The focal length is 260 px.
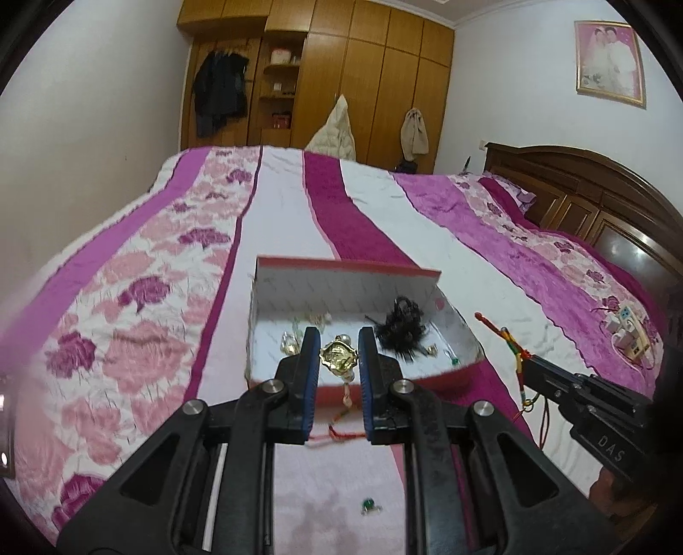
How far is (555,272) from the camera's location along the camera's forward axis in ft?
2.327

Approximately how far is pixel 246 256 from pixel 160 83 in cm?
267.8

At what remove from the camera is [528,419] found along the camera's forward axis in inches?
9.19

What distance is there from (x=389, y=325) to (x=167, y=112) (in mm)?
3065

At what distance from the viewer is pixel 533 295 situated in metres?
0.530

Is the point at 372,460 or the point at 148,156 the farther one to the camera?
the point at 148,156

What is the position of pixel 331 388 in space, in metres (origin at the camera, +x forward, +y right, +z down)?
(0.223, -0.005, 0.106)

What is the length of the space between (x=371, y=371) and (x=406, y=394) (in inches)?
0.69

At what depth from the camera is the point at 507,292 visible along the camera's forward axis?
0.527 meters

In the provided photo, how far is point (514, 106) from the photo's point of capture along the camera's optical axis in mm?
1434

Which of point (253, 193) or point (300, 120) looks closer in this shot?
point (253, 193)

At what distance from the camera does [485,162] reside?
1.823 m

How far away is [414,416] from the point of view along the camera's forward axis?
0.061 m

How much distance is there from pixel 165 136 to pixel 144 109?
572 millimetres

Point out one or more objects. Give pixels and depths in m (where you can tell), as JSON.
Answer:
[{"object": "green ring", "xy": [367, 507]}, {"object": "bed", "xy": [128, 299], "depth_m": 0.304}, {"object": "black feather clip", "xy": [403, 326], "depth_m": 0.336}, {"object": "box", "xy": [280, 302], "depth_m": 0.365}, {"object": "gold pendant", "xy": [338, 357], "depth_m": 0.114}]

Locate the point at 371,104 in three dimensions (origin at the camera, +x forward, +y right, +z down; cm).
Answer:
(224.3, 34.8, -169.3)

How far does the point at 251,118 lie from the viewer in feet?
8.278

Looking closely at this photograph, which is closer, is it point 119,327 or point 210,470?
point 210,470
